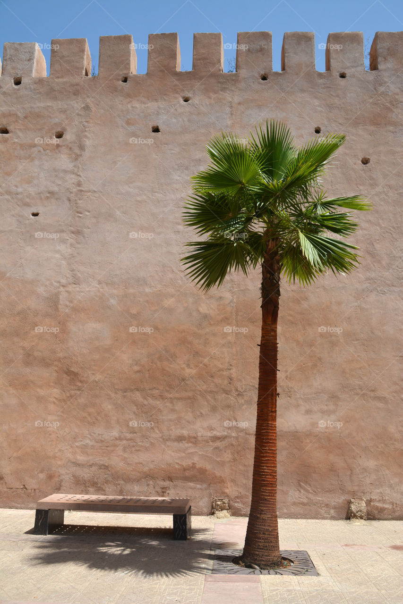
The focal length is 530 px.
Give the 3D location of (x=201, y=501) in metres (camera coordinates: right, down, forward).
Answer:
(0.00, 3.01, 7.98)

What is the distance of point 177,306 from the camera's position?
8.47 m

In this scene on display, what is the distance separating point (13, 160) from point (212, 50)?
3.94m

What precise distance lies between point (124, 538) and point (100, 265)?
164 inches

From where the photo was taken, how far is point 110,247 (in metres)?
8.73

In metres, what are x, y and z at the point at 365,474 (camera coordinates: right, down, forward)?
(2.44, 2.58, 7.88)

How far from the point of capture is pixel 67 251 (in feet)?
28.8

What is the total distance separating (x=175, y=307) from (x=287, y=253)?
2.90 meters

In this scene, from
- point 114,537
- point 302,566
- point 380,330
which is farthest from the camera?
point 380,330

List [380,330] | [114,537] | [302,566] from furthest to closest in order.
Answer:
[380,330] > [114,537] > [302,566]

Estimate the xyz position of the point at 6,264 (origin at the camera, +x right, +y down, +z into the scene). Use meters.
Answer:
(-3.26, -0.63, 8.82)

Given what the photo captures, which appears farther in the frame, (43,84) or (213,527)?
(43,84)

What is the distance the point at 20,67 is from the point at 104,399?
610 cm

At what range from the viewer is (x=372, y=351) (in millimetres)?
8195

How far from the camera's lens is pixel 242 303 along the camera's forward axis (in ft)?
27.5

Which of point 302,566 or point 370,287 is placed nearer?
point 302,566

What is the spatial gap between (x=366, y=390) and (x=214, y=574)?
13.2 ft

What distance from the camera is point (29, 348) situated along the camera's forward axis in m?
8.52

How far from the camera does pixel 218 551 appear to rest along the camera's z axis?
6008mm

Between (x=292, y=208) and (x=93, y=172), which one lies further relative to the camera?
(x=93, y=172)

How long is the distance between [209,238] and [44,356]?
367 cm

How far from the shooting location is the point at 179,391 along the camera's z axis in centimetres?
826

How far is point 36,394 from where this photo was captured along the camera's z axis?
8.38m
